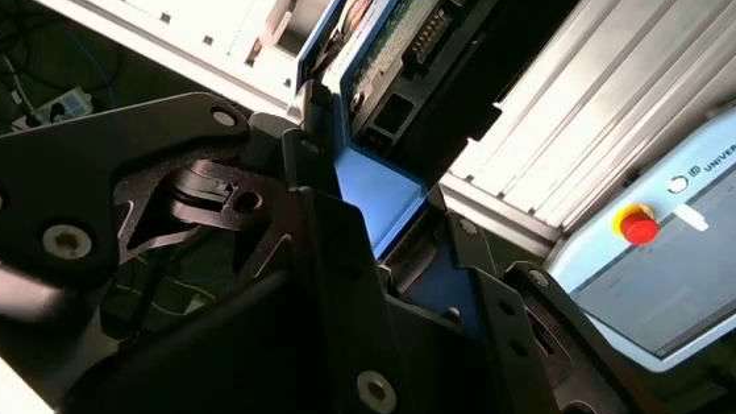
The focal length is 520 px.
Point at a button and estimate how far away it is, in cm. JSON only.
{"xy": [637, 227], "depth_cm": 47.3}
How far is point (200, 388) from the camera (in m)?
0.063
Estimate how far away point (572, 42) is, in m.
0.446
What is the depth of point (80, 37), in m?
1.310
